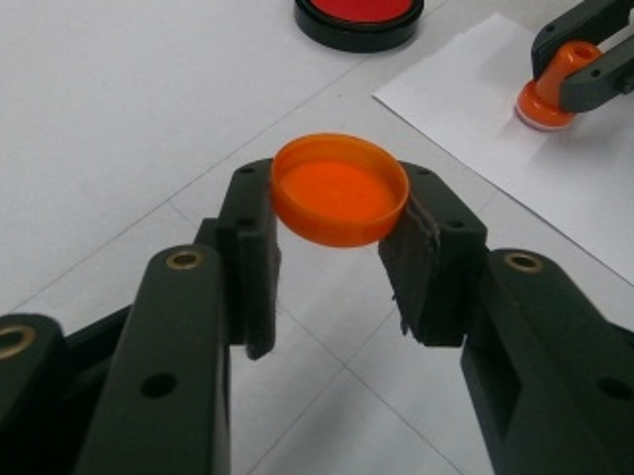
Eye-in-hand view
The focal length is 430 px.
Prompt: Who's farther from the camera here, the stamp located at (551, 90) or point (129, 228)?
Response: The farther one is the stamp located at (551, 90).

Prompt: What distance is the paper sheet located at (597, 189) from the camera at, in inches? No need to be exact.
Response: The paper sheet located at (597, 189) sits about 7 in away.

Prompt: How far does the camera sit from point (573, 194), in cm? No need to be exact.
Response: Point (573, 194) sits about 18 cm away.

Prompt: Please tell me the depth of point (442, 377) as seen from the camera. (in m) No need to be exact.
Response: The camera is 0.14 m from point (442, 377).

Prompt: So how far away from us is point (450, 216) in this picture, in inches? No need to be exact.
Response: 3 in.

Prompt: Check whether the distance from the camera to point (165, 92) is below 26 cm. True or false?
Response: True

